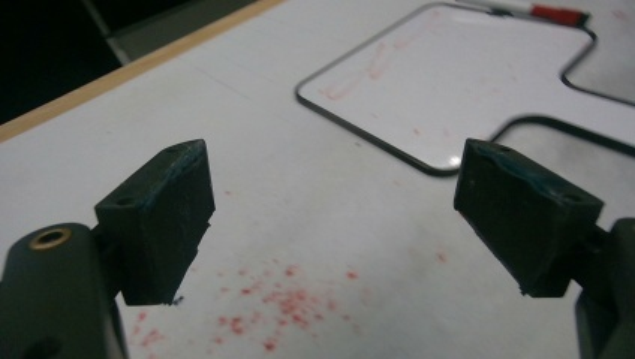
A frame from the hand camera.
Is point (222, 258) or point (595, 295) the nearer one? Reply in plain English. Point (595, 295) is nearer.
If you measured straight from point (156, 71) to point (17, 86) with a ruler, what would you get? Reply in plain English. Just about 145 centimeters.
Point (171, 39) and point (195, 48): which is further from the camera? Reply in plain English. Looks like point (171, 39).
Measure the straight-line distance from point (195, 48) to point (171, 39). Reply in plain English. Roughly 141 centimeters.
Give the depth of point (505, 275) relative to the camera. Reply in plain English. Looks like 15 centimeters.
